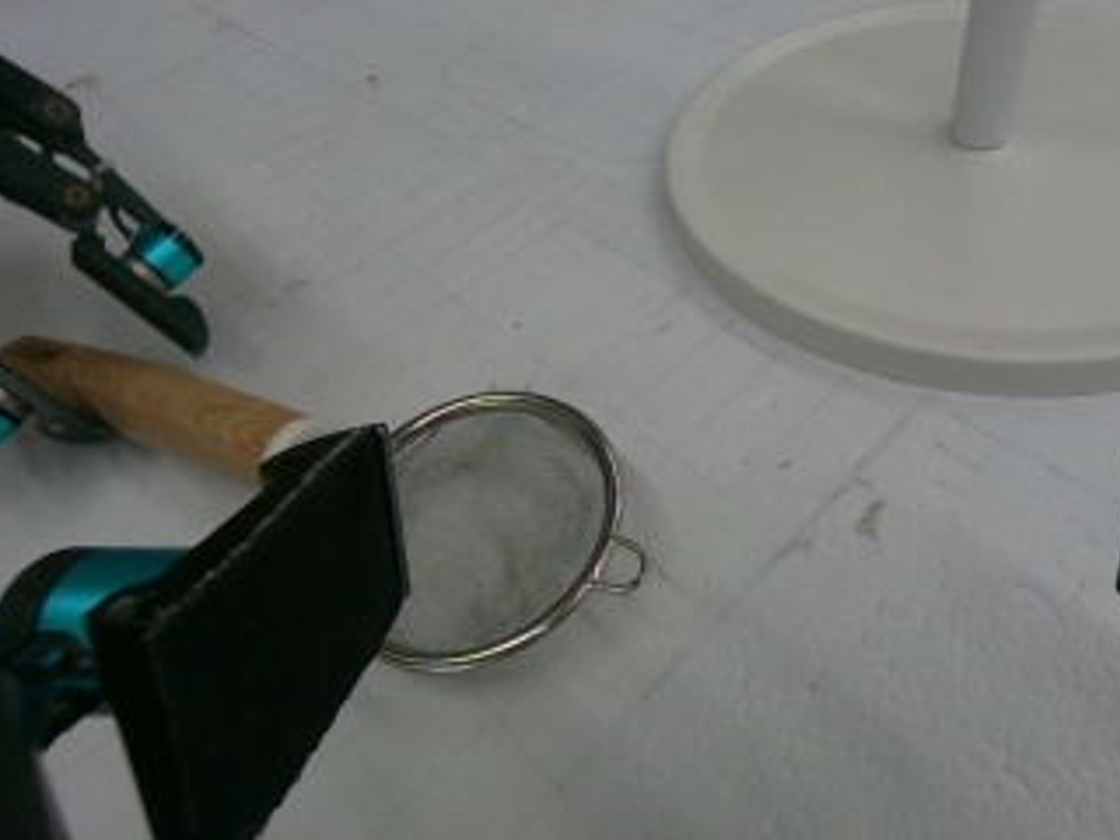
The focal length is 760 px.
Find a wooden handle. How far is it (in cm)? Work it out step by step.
Location: (176, 411)
Edge pixels: (131, 439), (155, 366)
Size in pixels = sqrt((155 - 131)^2 + (439 - 366)^2) = 77 px
True size: about 2.0 cm
Distance = focal length * true size / size in pixels = 760 * 2.0 / 77 = 19.7 cm
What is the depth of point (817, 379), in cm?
20.2
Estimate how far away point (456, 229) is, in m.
0.26
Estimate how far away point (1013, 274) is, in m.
0.20
